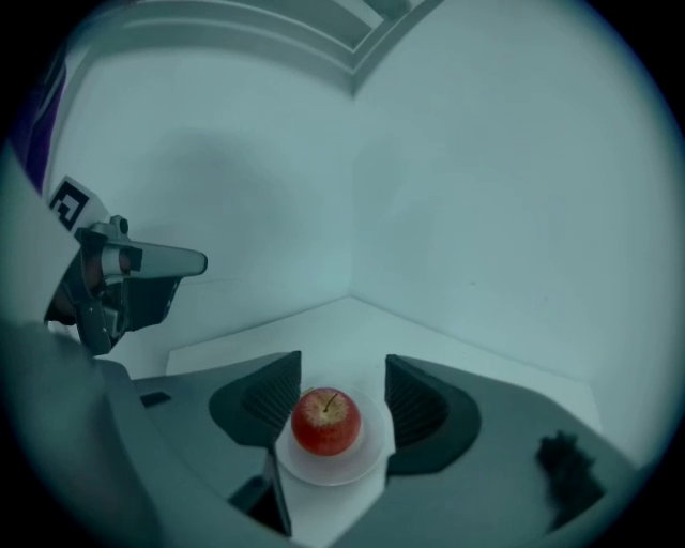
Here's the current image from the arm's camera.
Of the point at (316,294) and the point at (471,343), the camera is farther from the point at (316,294).
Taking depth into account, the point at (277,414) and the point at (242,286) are 41 centimetres apart.
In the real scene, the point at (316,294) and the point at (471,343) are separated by 49 centimetres, point to point.
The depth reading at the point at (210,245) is 32 centimetres.
